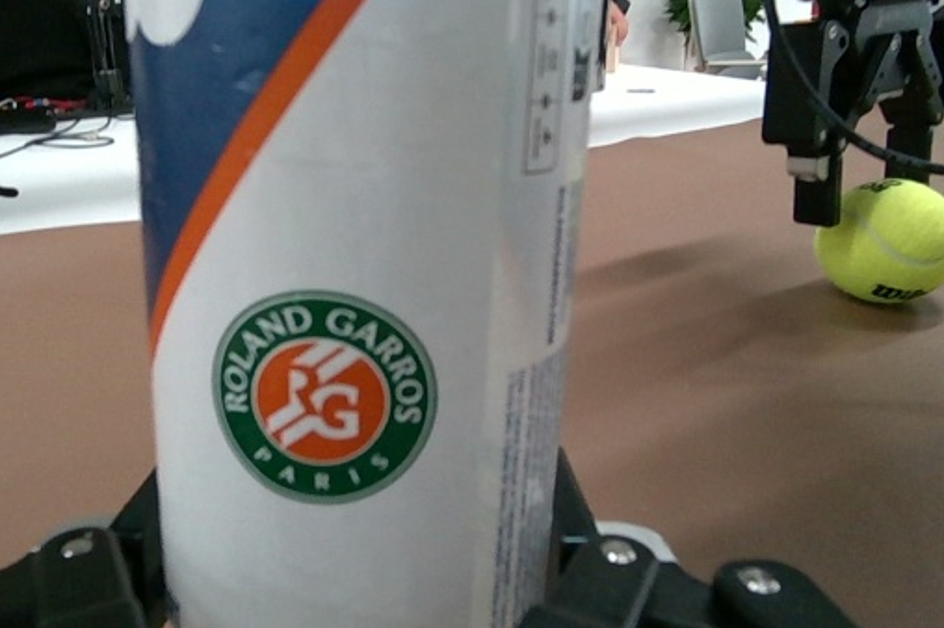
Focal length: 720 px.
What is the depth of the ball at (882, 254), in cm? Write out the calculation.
Actual span ≈ 6.7 cm
Edge pixels: (852, 297), (931, 189)
Span in pixels = sqrt((931 - 852)^2 + (297 - 189)^2) = 134 px
Depth = focal length * actual span / span in pixels = 720 * 6.7 / 134 = 36.0 cm
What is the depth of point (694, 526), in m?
0.24
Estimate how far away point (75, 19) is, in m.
1.37
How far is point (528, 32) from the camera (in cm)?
8.3
